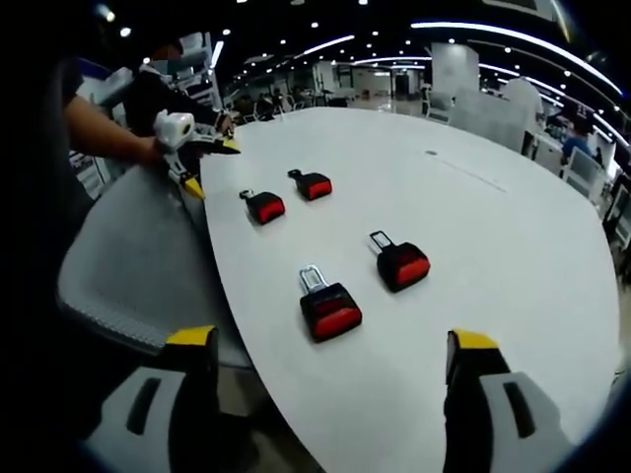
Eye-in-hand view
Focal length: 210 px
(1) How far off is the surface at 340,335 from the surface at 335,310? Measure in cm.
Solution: around 3.0cm
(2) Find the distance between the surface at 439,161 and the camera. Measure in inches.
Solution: around 18.5in
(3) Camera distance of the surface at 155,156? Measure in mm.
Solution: around 294mm
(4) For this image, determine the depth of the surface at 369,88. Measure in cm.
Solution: around 430.3cm
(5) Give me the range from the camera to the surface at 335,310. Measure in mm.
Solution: around 181mm
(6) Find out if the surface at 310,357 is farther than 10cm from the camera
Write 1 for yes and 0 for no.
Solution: 1
